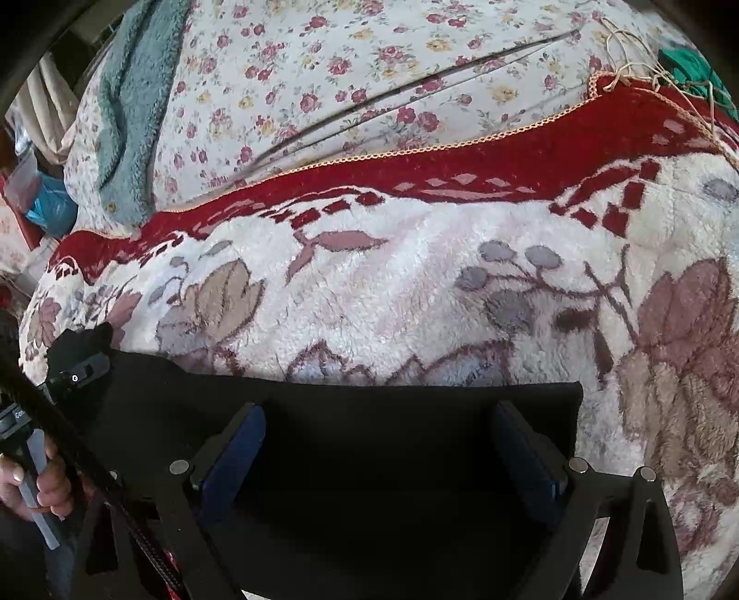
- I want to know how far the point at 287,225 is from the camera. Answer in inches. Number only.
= 8.8
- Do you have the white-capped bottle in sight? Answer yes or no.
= no
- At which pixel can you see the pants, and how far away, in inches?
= 379,461, 4.2 inches
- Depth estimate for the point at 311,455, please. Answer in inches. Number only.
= 4.4
